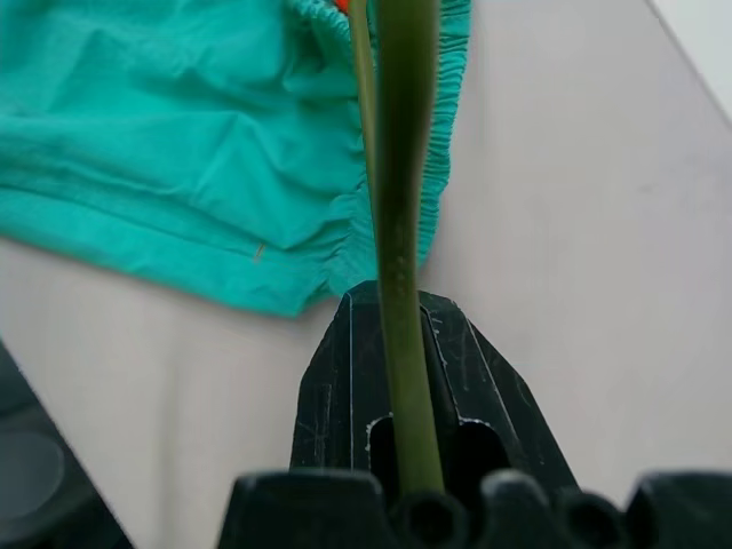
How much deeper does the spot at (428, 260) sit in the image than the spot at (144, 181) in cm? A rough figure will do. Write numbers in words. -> four centimetres
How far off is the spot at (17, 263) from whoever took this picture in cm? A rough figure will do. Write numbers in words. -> seventeen centimetres
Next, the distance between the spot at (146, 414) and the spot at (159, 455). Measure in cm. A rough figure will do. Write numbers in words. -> two centimetres
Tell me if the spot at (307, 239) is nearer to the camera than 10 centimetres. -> no
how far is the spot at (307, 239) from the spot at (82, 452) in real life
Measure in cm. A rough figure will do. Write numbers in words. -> twelve centimetres
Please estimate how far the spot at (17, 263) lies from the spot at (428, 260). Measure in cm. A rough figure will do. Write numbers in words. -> seventeen centimetres
